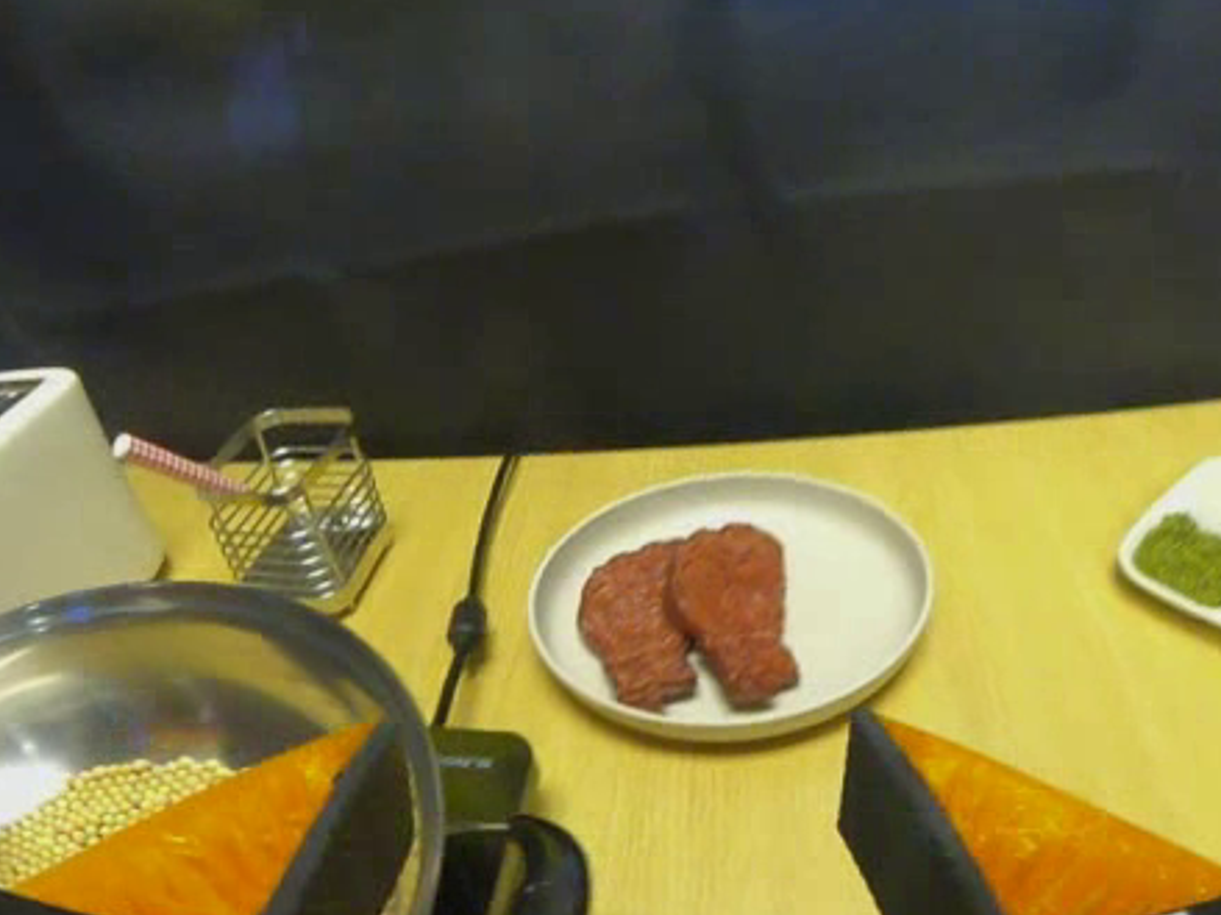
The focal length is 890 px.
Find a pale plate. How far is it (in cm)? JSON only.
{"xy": [846, 543], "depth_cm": 48.2}
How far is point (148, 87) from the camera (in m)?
0.581
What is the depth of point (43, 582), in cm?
41.2
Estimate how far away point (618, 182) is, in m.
0.596
